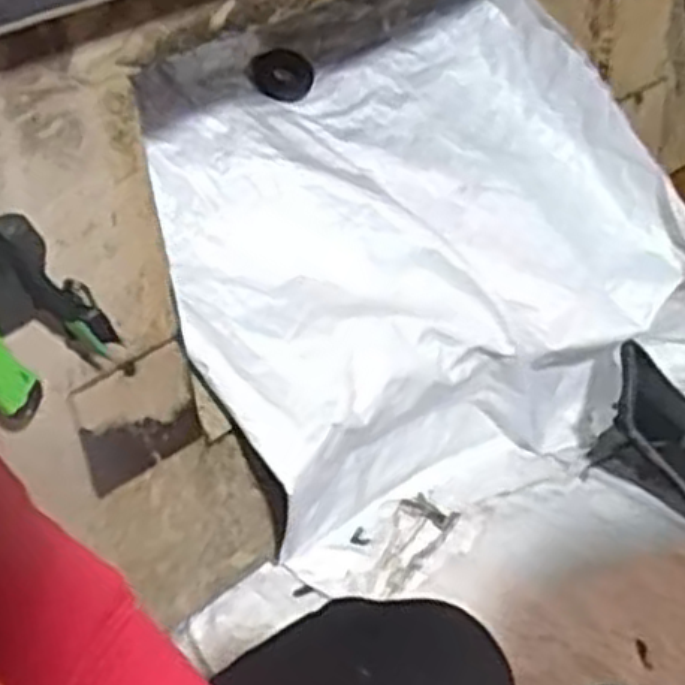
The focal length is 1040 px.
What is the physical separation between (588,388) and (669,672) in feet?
1.386

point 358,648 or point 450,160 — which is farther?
point 450,160

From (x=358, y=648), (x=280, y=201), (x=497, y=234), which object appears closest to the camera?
(x=358, y=648)

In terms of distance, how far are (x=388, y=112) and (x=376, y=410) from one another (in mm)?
403

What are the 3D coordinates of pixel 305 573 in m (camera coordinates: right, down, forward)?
(-0.041, 0.259, 1.178)

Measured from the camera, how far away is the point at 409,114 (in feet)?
4.176

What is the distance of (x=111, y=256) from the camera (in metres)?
0.863

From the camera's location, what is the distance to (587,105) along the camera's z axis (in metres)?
1.284

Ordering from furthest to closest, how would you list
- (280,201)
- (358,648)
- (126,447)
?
(280,201) → (126,447) → (358,648)

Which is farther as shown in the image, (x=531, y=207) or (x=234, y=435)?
(x=531, y=207)

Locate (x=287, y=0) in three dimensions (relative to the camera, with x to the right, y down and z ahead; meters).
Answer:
(-0.047, -0.294, 0.887)

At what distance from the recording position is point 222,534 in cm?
107.1

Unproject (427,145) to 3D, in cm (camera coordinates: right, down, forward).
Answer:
(10.2, -23.9, 126.0)

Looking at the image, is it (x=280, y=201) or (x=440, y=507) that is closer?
(x=280, y=201)

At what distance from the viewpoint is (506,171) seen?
127.3 cm

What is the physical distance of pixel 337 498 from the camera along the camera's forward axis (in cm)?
115.0

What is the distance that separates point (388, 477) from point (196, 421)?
0.934ft

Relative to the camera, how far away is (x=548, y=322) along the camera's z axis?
1.180 m

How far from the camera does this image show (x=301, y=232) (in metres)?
1.105

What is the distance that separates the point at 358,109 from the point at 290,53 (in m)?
0.106

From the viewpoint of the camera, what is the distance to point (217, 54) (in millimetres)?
1186

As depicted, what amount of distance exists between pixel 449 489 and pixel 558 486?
13.4cm

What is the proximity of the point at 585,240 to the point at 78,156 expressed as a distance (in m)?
0.683
